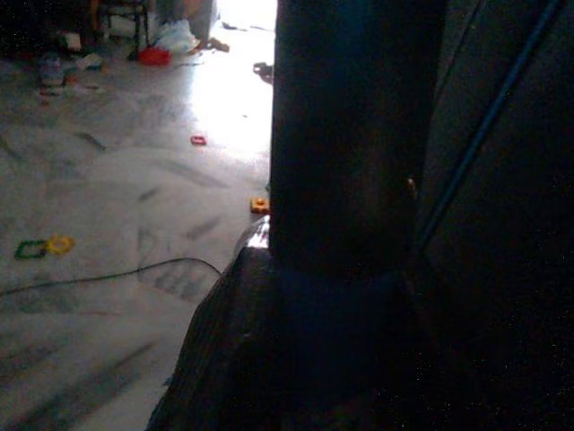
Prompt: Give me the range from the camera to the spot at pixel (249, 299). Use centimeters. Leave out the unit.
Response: 5.9

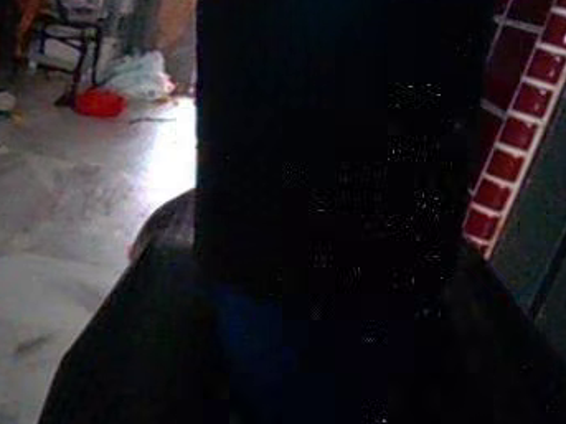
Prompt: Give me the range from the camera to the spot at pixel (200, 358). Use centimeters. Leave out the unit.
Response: 6.2

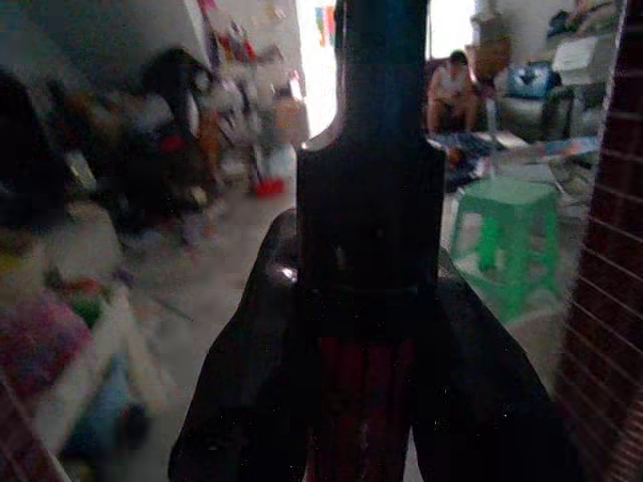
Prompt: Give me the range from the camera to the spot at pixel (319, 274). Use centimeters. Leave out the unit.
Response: 6.6

